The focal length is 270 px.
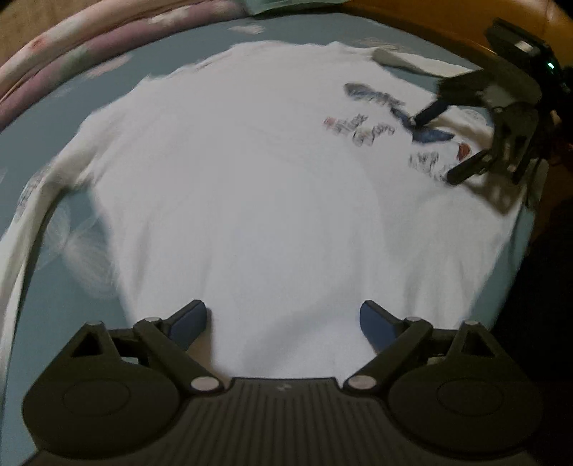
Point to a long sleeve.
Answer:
[21, 236]

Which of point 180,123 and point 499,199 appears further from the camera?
point 180,123

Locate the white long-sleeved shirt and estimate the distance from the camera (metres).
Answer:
(250, 186), 0.208 metres

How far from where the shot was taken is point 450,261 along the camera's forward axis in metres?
0.173

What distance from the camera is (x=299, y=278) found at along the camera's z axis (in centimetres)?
16.4

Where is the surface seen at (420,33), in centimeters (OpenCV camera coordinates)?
(45.8, -68.1, 62.9)

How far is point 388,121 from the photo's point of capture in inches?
10.82

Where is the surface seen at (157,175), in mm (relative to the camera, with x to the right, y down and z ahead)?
(-117, -53, 219)

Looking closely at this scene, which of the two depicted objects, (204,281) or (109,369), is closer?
(109,369)

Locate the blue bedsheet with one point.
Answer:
(49,308)

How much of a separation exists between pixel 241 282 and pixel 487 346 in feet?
0.450

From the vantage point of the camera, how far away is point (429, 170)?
227mm

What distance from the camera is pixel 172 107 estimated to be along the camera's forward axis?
0.295 metres

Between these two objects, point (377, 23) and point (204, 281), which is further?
point (377, 23)

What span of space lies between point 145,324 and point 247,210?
4.63 inches

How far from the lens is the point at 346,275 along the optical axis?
0.165 metres

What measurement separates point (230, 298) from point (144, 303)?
5.8 centimetres

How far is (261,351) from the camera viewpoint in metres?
0.138

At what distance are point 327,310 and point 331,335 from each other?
16 millimetres

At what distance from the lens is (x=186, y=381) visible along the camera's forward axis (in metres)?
0.061
